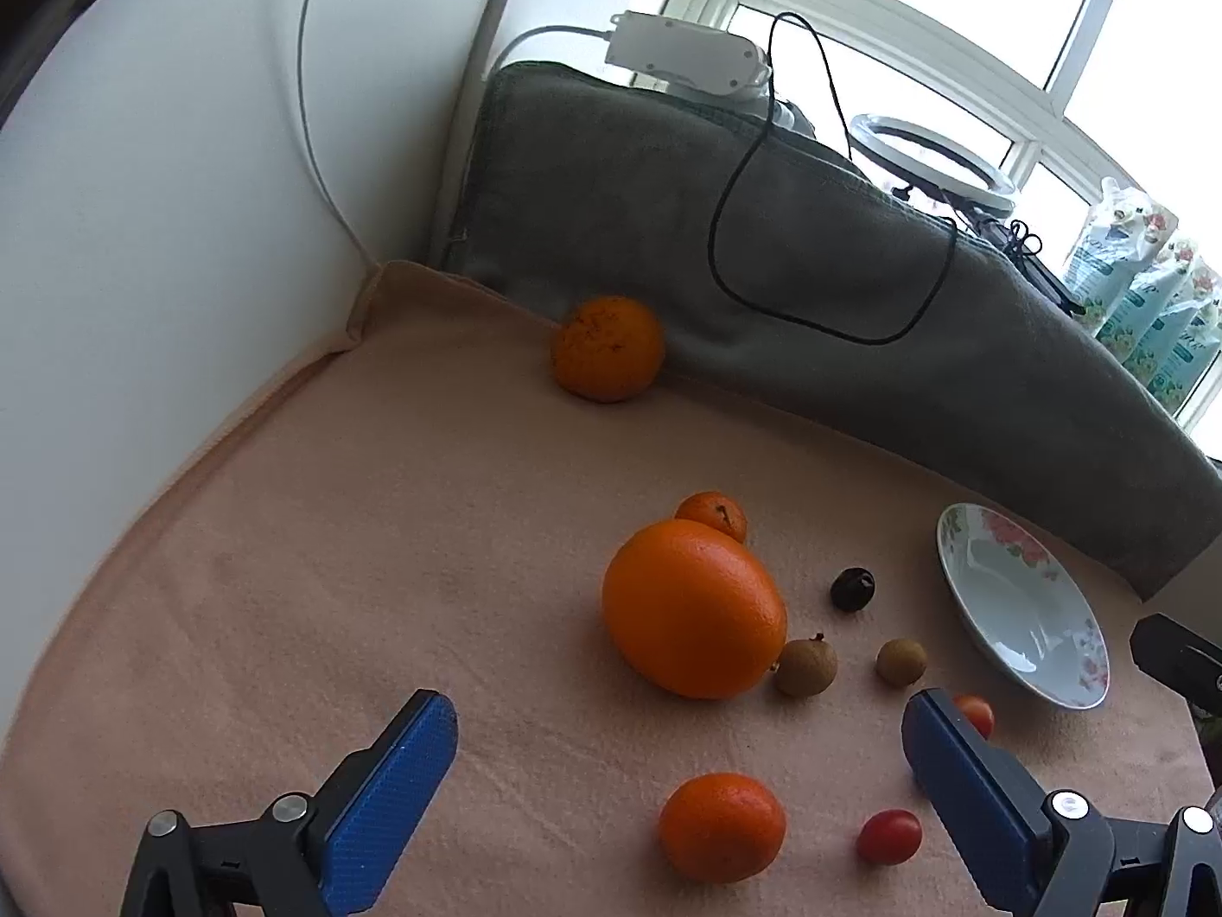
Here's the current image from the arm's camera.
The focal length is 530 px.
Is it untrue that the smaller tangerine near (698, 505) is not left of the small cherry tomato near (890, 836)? yes
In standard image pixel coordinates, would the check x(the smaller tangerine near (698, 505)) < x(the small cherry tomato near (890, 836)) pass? yes
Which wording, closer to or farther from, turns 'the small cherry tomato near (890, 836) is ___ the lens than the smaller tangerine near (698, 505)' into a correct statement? closer to
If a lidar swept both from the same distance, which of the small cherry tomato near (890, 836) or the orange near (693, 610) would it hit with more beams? the orange
